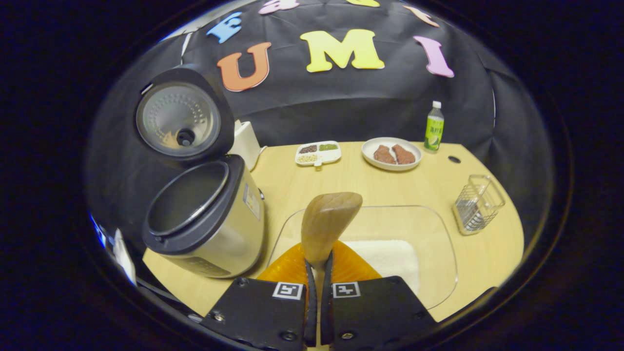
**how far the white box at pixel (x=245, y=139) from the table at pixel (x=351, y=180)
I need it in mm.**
367

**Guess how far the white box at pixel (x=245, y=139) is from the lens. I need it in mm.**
470

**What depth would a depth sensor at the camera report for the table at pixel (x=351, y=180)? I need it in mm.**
413

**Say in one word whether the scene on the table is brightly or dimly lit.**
Brightly

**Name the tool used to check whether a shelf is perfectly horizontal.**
A spirit level

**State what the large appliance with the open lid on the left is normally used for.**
It is normally used for cooking rice and keeping it warm.

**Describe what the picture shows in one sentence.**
A gripper holds a wooden utensil over a light wood table with an open rice cooker, a plate of brown food, a sectioned dish, a green bottle and a wire basket, in front of a dark backdrop with colorful letters.

